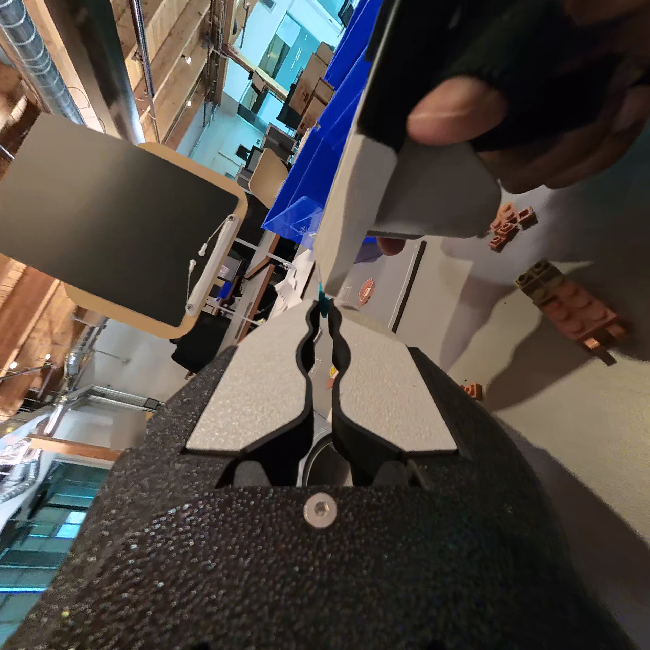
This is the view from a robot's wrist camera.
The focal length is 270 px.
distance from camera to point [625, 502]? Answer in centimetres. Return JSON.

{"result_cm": 9.1}

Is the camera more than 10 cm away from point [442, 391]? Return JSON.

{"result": false}

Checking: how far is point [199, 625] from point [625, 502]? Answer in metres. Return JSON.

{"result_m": 0.130}

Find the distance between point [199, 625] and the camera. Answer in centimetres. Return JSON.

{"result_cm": 3.7}

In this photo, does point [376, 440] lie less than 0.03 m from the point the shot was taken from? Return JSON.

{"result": false}

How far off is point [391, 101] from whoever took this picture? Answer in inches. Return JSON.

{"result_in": 3.0}

